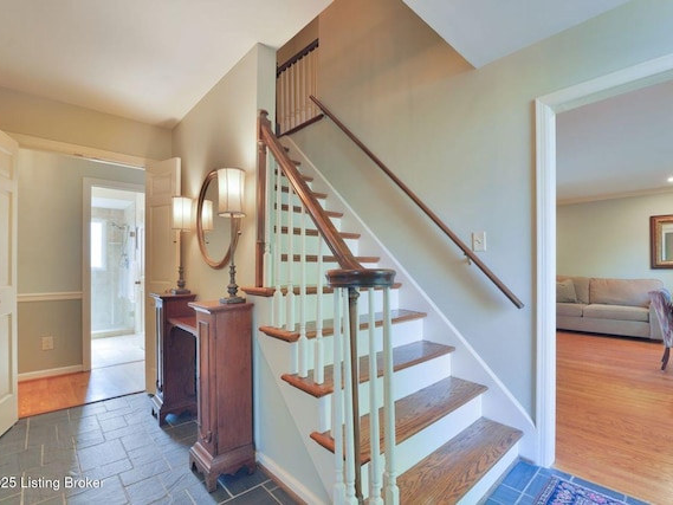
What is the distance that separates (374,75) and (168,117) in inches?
79.0

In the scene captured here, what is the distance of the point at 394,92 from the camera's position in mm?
2653

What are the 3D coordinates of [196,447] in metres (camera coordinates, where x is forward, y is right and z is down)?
(1.92, -0.81, 1.14)

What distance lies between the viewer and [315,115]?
351 centimetres

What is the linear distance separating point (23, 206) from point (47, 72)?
2.00 metres

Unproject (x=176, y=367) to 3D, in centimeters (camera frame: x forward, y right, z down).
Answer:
(260, -126, 91)

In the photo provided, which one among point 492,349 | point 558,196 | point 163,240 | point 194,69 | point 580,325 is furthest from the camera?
point 558,196

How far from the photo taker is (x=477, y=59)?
1.99 m

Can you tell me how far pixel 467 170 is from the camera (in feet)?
7.04

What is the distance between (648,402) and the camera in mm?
2583

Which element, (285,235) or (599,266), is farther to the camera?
(599,266)

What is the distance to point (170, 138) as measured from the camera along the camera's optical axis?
3426mm

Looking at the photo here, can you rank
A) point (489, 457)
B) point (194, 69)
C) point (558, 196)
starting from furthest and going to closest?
1. point (558, 196)
2. point (194, 69)
3. point (489, 457)

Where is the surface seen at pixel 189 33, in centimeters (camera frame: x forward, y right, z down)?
(207, -92, -138)

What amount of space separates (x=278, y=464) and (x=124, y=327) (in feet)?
17.1

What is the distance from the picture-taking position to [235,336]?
1911mm

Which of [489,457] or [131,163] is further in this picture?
[131,163]

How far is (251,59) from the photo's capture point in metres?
2.22

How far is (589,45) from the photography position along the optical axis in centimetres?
163

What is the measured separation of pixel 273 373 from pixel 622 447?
2250mm

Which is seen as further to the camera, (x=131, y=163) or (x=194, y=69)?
(x=131, y=163)

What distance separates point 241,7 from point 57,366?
166 inches

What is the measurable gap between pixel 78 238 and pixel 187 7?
335 centimetres
